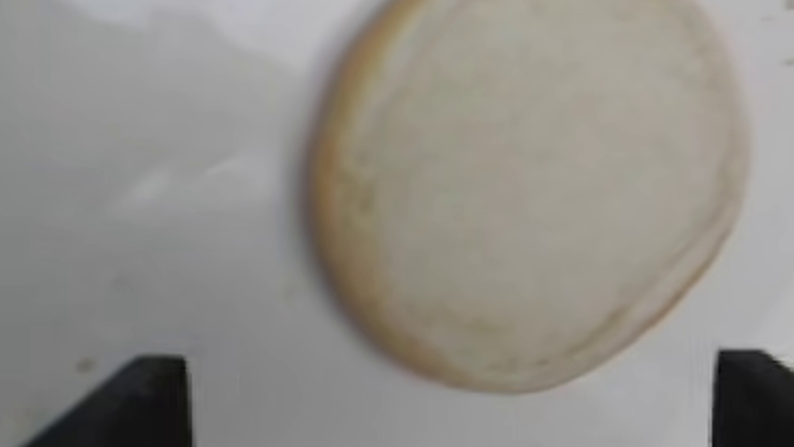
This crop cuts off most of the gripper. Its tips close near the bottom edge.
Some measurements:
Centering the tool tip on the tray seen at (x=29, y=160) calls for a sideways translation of 7.1 cm left.
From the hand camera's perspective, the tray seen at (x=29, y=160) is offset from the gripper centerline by 0.9 cm up.
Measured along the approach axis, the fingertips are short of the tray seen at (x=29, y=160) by 6.7 cm.
